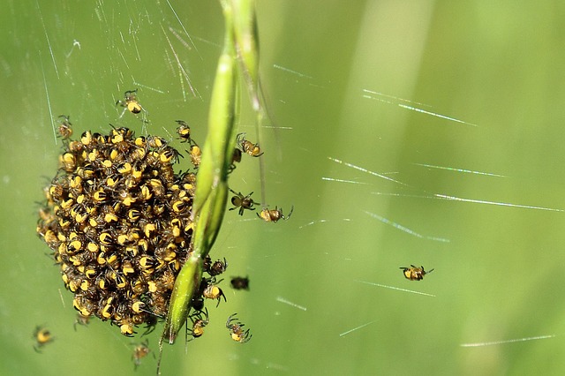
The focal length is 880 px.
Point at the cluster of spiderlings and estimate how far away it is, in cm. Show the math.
Pixel: (118, 224)
Edges: (113, 129), (125, 334)
Size in pixels = √((125 − 113)² + (334 − 129)²) = 205 px
Actual size ≈ 1.8 cm
Depth = focal length × actual size / size in pixels = 880 × 1.8 / 205 = 7.7 cm
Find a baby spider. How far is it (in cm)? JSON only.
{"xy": [415, 273], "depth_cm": 9.7}
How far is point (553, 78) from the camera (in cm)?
10.1
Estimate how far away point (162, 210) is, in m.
0.074
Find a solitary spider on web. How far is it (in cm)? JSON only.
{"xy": [131, 104], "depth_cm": 8.5}
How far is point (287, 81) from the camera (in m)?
0.111
